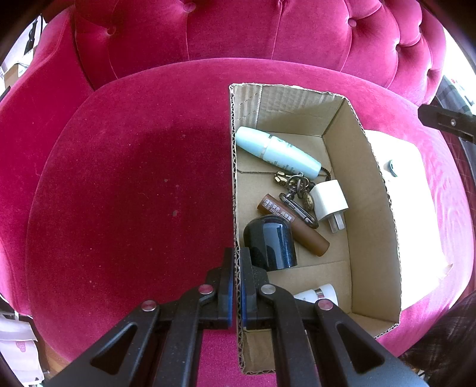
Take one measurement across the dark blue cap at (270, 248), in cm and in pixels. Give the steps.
True size ≈ 4.1 cm
Opposite edges: (264, 215), (274, 270)
Apparent size = √((274 - 264)² + (270 - 215)²) = 56 px
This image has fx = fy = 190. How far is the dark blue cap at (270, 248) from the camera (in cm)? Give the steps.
Depth = focal length × true size / apparent size = 190 × 4.1 / 56 = 13.9 cm
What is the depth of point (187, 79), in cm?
25.4
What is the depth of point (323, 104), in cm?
15.2
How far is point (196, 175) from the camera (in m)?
0.18
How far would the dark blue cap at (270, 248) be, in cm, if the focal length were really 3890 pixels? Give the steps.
Depth = focal length × true size / apparent size = 3890 × 4.1 / 56 = 284.8 cm
